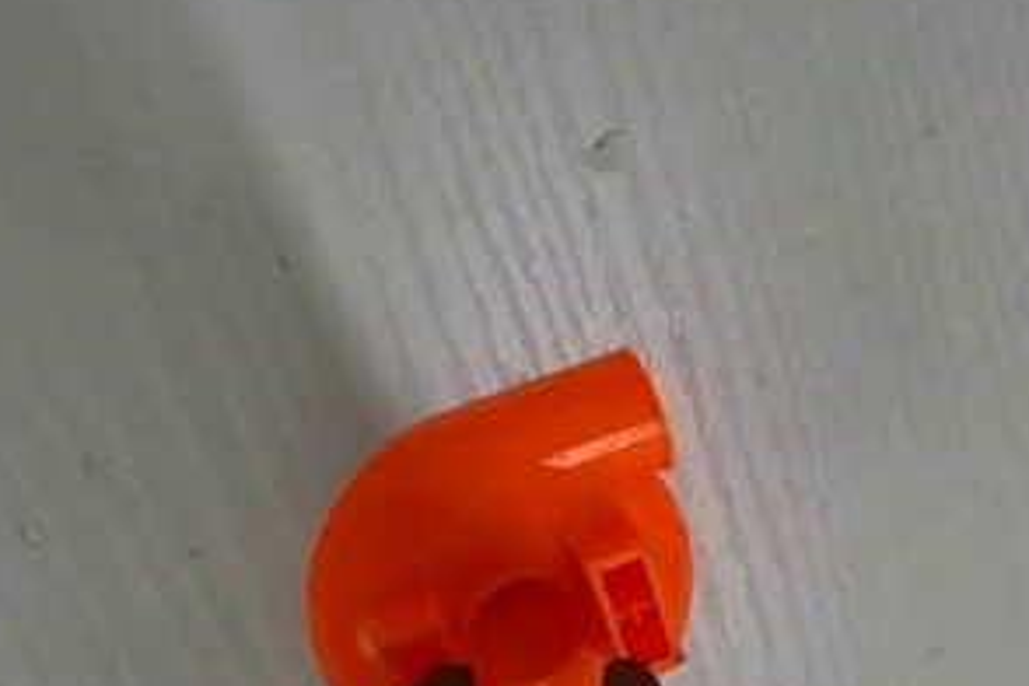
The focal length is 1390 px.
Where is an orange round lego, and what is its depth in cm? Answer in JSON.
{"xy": [505, 544], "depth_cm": 15.6}
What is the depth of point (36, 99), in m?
0.140
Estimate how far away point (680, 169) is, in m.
0.159
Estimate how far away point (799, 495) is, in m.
0.175
